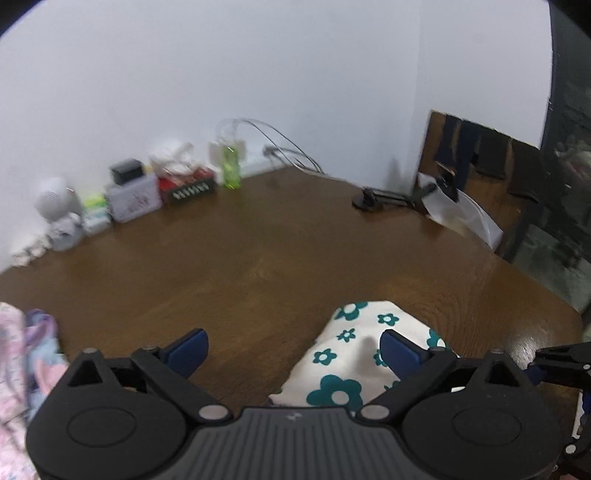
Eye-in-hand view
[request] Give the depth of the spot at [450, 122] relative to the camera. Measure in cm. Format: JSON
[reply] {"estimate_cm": 66.9}
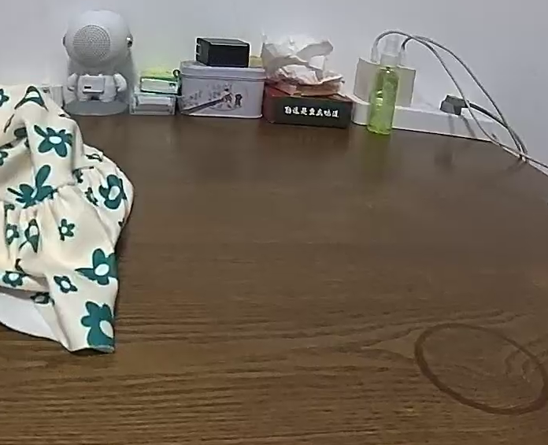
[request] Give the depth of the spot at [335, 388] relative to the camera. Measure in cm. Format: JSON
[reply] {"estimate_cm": 22.2}
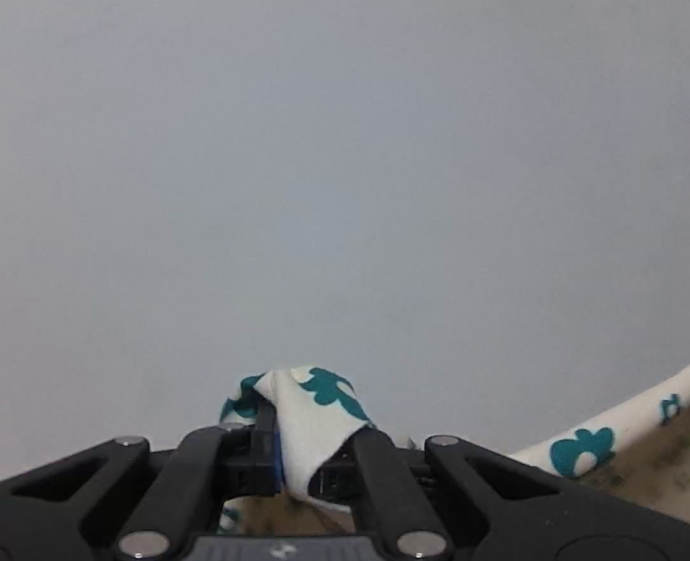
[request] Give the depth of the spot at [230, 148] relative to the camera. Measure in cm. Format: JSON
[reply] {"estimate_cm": 44.4}
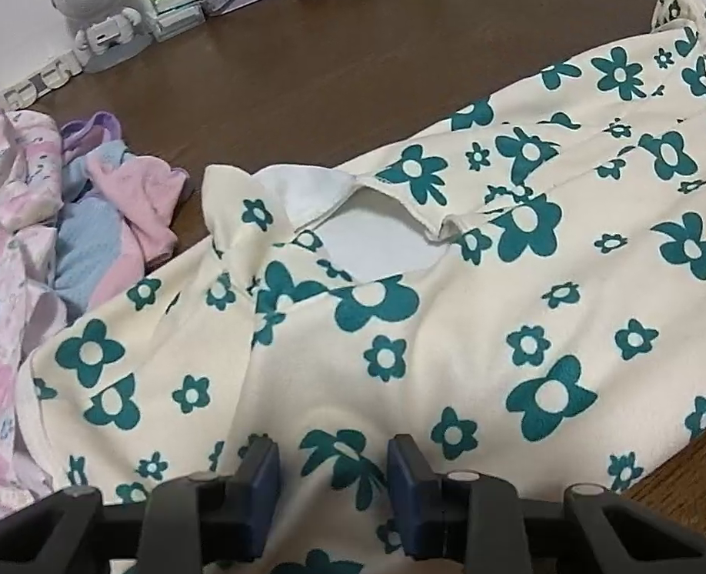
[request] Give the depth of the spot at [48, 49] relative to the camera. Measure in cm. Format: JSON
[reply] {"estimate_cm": 49.0}
